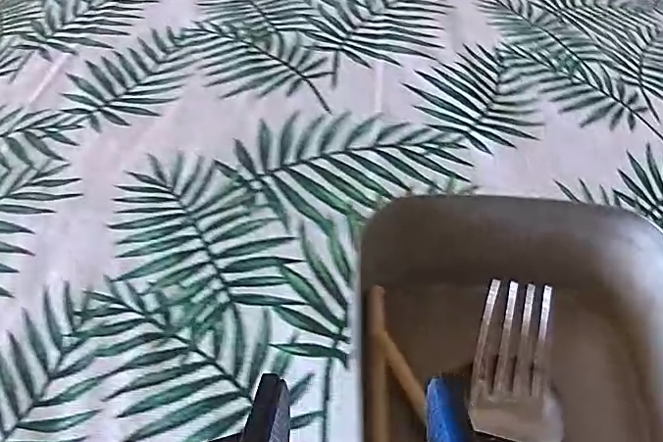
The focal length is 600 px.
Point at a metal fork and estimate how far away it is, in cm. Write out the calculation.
Location: (510, 372)
Opposite edges: (471, 374), (549, 369)
Apparent size = √((549 - 471)² + (374 - 369)²) = 78 px
True size ≈ 2.8 cm
Distance = focal length · true size / apparent size = 600 · 2.8 / 78 = 21.5 cm
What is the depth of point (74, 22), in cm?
37.4
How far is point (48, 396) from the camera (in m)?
0.20
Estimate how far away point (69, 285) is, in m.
0.23
